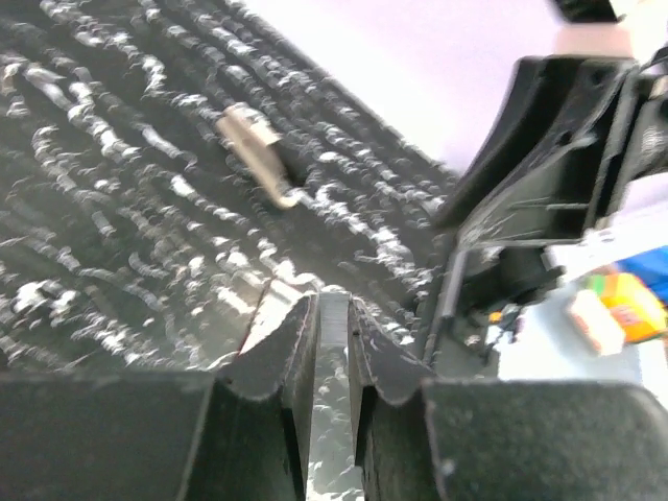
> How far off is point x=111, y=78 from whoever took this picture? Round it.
0.50 m
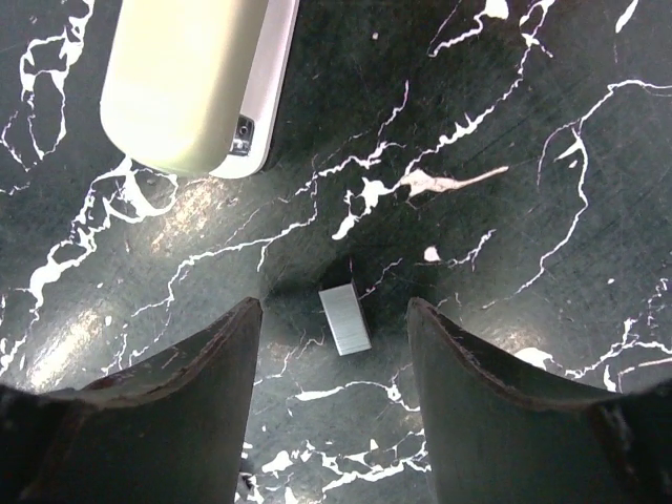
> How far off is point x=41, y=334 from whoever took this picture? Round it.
0.17 m
